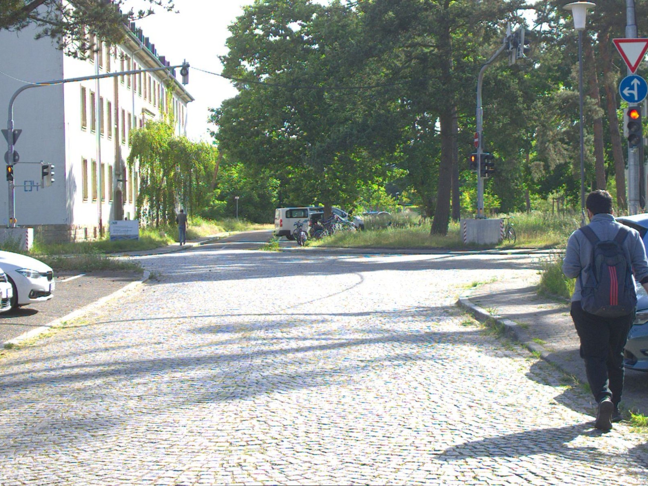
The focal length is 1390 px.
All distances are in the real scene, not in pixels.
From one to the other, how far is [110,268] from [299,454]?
84.6 feet

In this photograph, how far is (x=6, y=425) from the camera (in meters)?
10.1

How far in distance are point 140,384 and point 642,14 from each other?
38095 millimetres

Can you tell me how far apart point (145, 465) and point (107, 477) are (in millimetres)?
464

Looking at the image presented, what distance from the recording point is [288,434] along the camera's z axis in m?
9.30

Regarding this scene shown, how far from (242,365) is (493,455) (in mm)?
5204

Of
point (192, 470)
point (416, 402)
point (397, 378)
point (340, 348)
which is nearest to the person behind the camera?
point (192, 470)

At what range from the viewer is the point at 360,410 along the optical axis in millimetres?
10567

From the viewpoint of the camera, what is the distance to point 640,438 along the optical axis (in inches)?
383

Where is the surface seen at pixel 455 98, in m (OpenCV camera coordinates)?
(5.12, -5.63, 54.27)

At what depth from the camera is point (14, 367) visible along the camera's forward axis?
14363 mm

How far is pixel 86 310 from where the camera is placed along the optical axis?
2271cm

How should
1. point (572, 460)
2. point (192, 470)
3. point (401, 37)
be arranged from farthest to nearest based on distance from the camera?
point (401, 37), point (572, 460), point (192, 470)

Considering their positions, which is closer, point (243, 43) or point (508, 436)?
point (508, 436)

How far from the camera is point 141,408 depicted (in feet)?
35.5

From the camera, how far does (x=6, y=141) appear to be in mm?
61920

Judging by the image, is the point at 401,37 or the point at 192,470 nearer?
the point at 192,470

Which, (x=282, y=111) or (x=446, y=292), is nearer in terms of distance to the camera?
(x=446, y=292)

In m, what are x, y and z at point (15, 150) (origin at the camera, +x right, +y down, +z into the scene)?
(-13.79, -4.11, 61.94)

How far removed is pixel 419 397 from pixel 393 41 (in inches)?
1752

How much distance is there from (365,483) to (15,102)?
56.6 metres

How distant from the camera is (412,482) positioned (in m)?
7.65

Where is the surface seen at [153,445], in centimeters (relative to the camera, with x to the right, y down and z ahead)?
(-110, 130, 897)
